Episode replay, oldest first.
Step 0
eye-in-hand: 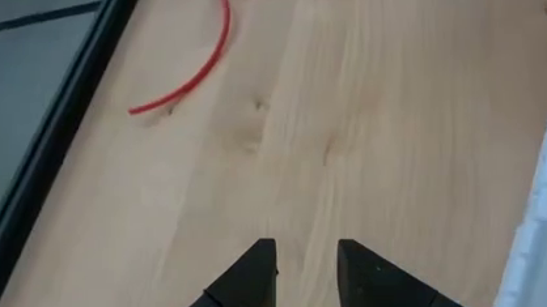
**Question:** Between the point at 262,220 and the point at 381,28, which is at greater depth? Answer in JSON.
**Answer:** {"answer": "point at 381,28"}

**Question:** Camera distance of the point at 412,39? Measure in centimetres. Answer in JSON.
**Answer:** {"answer_cm": 26.3}

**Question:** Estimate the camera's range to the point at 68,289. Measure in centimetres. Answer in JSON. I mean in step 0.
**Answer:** {"answer_cm": 26.4}

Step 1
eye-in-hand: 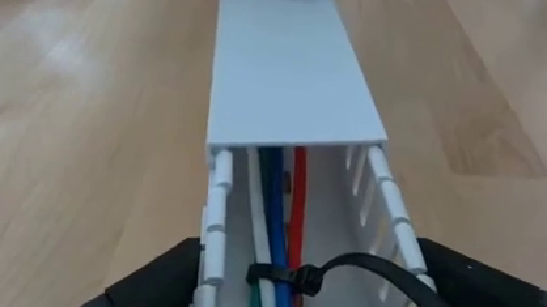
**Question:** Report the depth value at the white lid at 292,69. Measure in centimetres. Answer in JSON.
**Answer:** {"answer_cm": 14.4}

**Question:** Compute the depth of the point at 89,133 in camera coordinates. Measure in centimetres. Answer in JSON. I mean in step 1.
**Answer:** {"answer_cm": 19.8}

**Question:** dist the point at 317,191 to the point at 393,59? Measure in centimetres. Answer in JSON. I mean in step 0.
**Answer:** {"answer_cm": 9.5}

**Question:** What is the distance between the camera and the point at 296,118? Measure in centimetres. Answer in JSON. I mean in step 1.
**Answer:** {"answer_cm": 12.5}

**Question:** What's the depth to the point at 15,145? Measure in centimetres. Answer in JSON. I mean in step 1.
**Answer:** {"answer_cm": 19.0}

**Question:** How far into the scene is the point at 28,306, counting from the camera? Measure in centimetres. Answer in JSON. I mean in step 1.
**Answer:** {"answer_cm": 13.1}

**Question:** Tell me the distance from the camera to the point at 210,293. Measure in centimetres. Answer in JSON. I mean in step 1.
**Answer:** {"answer_cm": 8.4}

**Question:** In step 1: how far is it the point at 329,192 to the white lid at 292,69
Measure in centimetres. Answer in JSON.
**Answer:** {"answer_cm": 5.1}

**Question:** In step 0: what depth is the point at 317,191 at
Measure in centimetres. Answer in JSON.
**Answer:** {"answer_cm": 23.4}

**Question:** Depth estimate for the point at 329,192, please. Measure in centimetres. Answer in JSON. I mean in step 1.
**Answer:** {"answer_cm": 16.6}

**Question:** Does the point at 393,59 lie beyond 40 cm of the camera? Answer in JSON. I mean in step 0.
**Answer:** {"answer": false}

